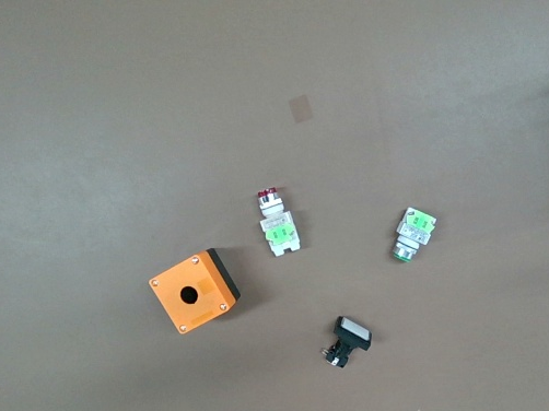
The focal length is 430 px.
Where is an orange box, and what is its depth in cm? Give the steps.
Pixel: (196, 290)
Endpoints: (164, 309), (228, 272)
Apparent size = √((228 − 164)² + (309 − 272)²) = 74 px
True size ≈ 8.9 cm
Distance = focal length × true size ÷ apparent size = 430 × 8.9 ÷ 74 = 51.7 cm
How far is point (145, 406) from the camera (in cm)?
60.2
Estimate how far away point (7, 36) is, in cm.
51.6
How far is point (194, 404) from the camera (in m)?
0.599
